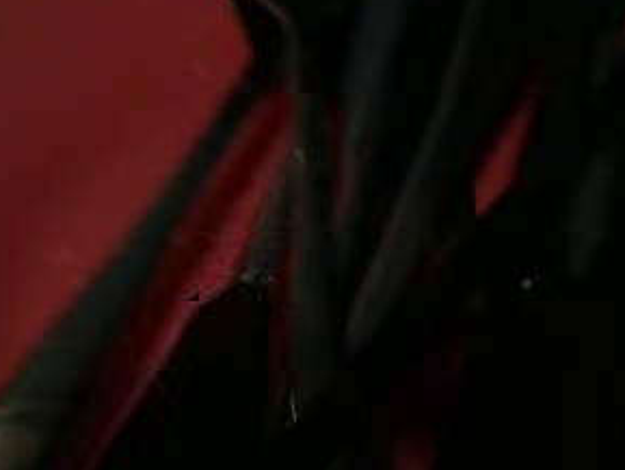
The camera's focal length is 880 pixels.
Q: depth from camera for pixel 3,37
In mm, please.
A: about 155 mm
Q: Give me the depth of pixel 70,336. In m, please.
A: about 0.119 m
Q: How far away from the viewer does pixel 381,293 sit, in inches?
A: about 4.7 in
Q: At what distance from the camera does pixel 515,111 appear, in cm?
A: about 13.6 cm
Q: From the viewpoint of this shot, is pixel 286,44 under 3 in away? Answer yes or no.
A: no
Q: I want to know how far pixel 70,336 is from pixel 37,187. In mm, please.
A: about 45 mm
